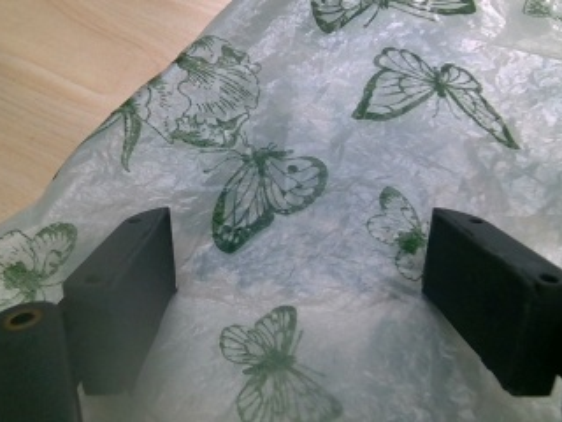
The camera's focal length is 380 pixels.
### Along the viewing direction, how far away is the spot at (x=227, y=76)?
11.7 cm

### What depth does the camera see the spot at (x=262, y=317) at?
9.6 cm

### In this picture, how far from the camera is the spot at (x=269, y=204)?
10.7 cm

